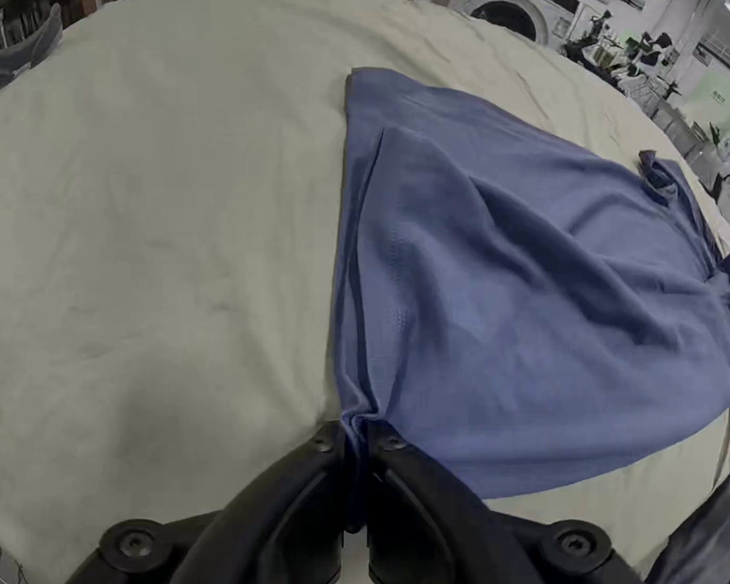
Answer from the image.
From where the camera sits, does the point at <483, 410> lie nearer than the point at <257, 75>? Write 1 for yes and 0 for no.
=> 1
Measure the point at <257, 75> to the point at <444, 46>, straight line.
=> about 27.7 centimeters
The point at <444, 46> or the point at <95, 176>: which one is nearer the camera?
=> the point at <95, 176>
Give the depth of the point at <505, 411> relative to the camera.
=> about 14.8 centimeters
What depth does the camera see the point at <428, 419> at?
=> about 14.0 centimeters
i need the depth for the point at <115, 126>
=> about 13.8 centimeters
